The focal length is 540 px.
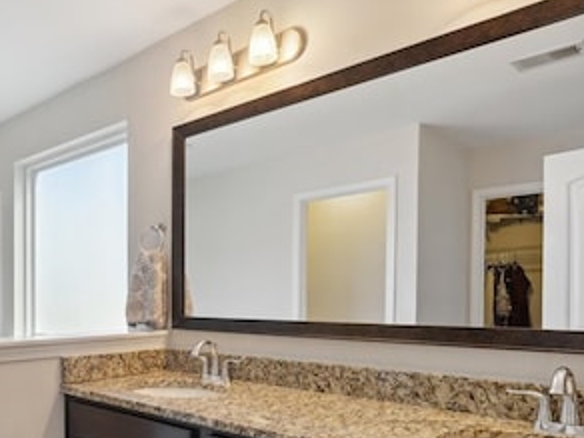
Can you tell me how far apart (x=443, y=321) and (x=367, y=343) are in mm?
253

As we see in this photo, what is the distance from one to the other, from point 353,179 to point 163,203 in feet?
2.98

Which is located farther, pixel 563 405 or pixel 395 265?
pixel 395 265

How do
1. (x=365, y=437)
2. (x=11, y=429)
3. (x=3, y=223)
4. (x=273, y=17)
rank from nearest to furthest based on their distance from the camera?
(x=365, y=437) → (x=11, y=429) → (x=273, y=17) → (x=3, y=223)

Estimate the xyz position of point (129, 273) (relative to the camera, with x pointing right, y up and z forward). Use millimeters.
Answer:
(-776, -253, 2491)

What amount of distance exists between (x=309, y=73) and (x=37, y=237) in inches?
81.3

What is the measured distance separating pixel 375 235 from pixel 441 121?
38 cm

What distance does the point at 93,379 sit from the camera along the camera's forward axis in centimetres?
192

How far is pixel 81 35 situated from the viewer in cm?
239

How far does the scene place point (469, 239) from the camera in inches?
68.3

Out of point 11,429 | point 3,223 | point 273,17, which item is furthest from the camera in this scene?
point 3,223

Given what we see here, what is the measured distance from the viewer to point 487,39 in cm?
179

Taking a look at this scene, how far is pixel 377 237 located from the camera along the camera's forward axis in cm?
192

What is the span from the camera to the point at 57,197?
3.24 meters

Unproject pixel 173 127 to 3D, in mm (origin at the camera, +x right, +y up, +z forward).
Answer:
(-541, 406, 2451)

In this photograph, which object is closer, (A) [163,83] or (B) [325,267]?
(B) [325,267]

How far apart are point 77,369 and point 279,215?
3.15ft

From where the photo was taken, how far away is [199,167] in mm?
2351

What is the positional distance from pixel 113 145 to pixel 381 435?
211cm

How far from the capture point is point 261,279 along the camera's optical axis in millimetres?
2137

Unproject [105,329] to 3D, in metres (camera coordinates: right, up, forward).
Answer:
(-1.07, -0.63, 2.94)

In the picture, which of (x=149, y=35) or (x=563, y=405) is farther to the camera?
(x=149, y=35)

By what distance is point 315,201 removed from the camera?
2.05 meters
